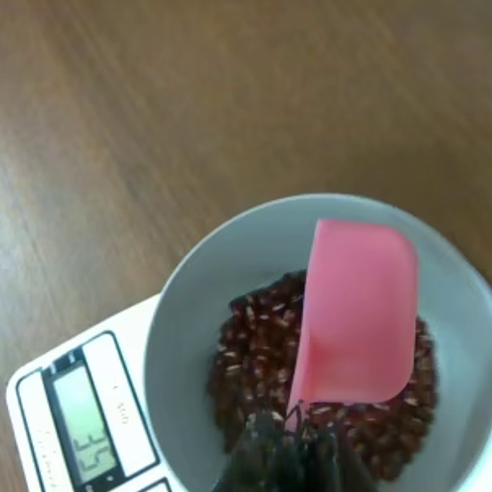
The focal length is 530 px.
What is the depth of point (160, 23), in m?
0.364
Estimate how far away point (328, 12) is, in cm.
35.6
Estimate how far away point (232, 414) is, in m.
0.206
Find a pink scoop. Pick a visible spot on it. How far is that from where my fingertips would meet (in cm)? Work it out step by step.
Where the fingertips would meet: pixel (303, 442), depth ~ 9.5 cm
Pink scoop: pixel (354, 362), depth ~ 10.2 cm
Ahead = object depth - fingertip depth = 10.2 - 9.5 = 0.7 cm
Right of the fingertips ~ 1.0 cm
Down from the fingertips ~ -1.3 cm
Total distance = sqrt(ahead**2 + right**2 + down**2) = sqrt(0.7**2 + 1.0**2 + (-1.3)**2) = 1.8 cm
